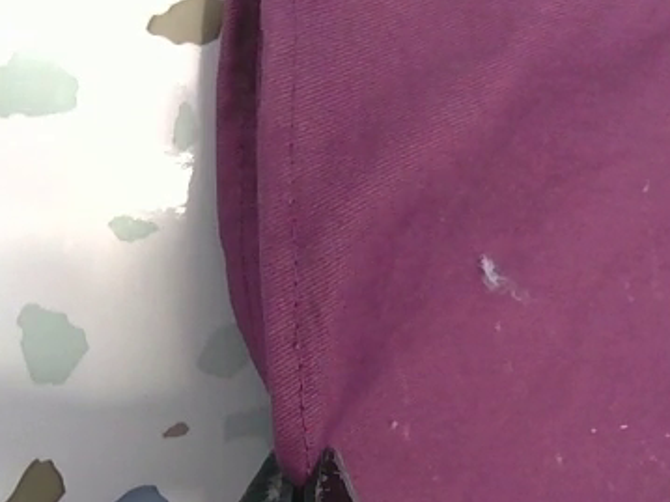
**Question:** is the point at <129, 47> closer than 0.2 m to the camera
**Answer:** Yes.

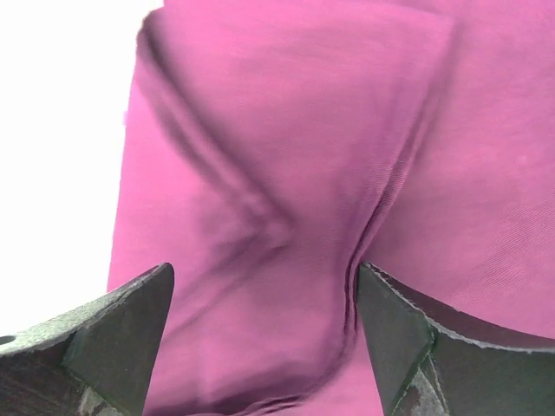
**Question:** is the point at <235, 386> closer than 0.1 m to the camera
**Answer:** No.

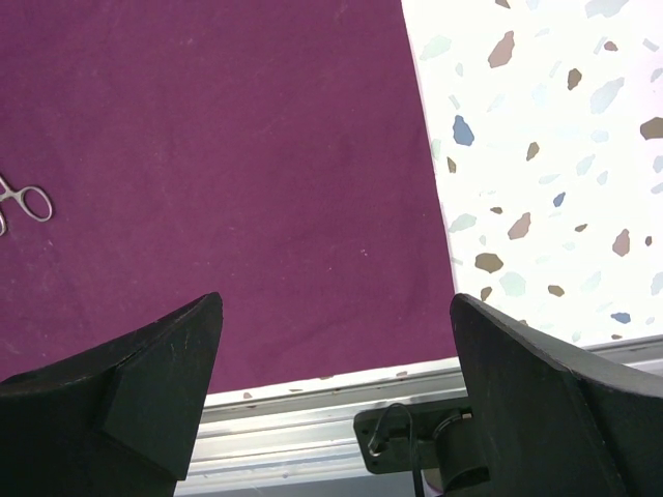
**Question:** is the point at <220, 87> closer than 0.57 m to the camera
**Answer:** Yes.

